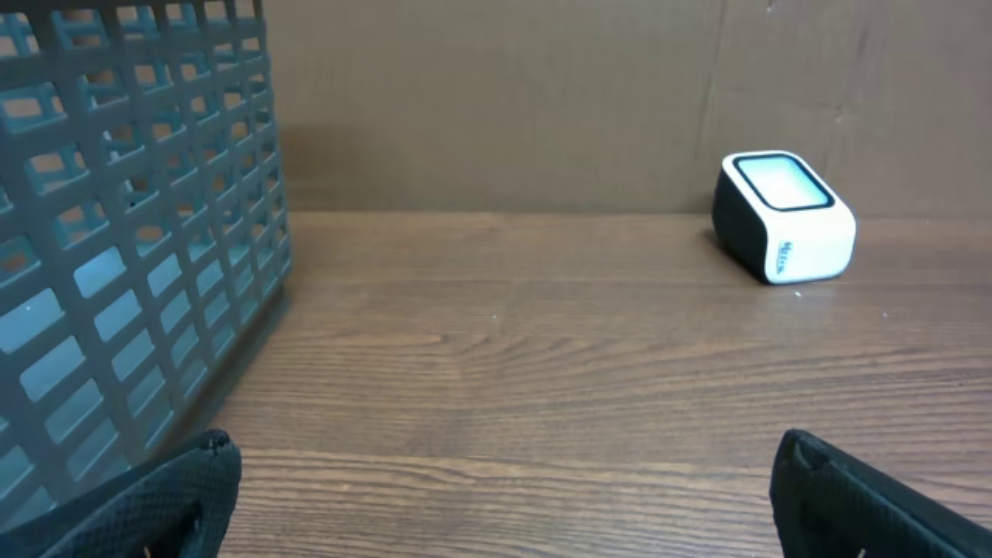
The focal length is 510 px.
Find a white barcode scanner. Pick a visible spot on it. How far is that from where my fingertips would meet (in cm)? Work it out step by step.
Where the fingertips would meet: at (491, 458), depth ≈ 9.5 cm
White barcode scanner: at (783, 219), depth ≈ 44.1 cm
Ahead = object depth - fingertip depth = 44.1 - 9.5 = 34.6 cm
Right of the fingertips ≈ 25.3 cm
Down from the fingertips ≈ -8.8 cm
Distance = √(ahead² + right² + down²) = √(34.6² + 25.3² + (-8.8)²) = 43.8 cm
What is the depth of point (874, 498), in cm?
6.9
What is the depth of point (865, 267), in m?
0.486
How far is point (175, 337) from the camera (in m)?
0.268
